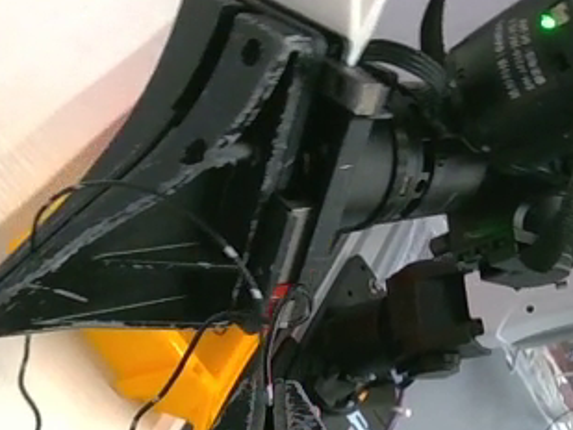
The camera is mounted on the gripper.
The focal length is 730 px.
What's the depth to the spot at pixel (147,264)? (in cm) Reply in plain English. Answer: The spot at pixel (147,264) is at a depth of 23.3 cm.
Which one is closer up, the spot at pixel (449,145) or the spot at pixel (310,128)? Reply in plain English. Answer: In the depth comparison of the spot at pixel (449,145) and the spot at pixel (310,128), the closer one is the spot at pixel (310,128).
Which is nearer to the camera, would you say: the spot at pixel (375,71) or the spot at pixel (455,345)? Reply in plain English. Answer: Checking the spot at pixel (375,71) against the spot at pixel (455,345), the one with less depth is the spot at pixel (375,71).
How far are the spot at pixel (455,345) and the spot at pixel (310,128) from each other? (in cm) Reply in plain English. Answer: The distance of the spot at pixel (455,345) from the spot at pixel (310,128) is about 34.7 cm.
